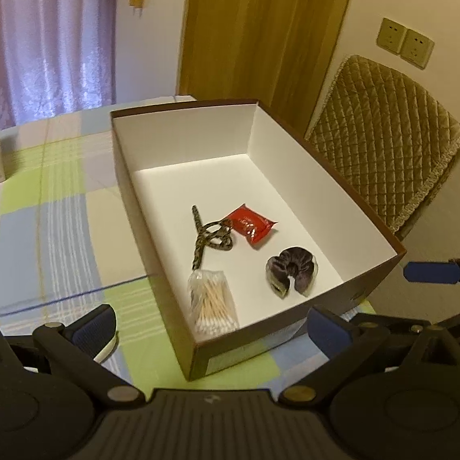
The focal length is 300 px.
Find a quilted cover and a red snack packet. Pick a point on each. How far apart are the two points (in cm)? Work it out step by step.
Quilted cover: at (382, 131), depth: about 66.9 cm
Red snack packet: at (250, 224), depth: about 40.2 cm
Difference across the image: about 47.3 cm
Depth difference = 66.9 - 40.2 = 26.7 cm
Straight-line distance = sqrt(difference across the image^2 + depth difference^2) = sqrt(47.3^2 + 26.7^2) = 54.3 cm
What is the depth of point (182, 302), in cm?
34.0
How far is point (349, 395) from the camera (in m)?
0.056
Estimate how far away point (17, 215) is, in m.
0.389
